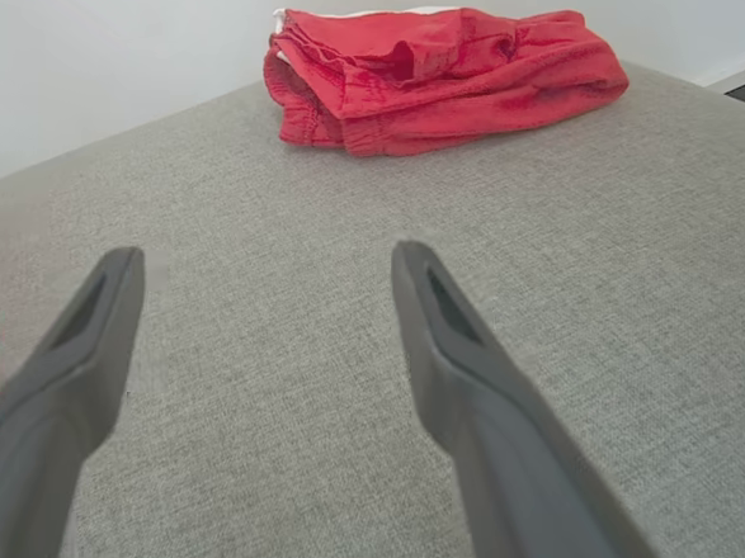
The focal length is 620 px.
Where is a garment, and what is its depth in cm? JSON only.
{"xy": [394, 83], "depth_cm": 29.4}
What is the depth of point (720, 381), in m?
0.178
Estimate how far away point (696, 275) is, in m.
0.209
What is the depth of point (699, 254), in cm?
21.8
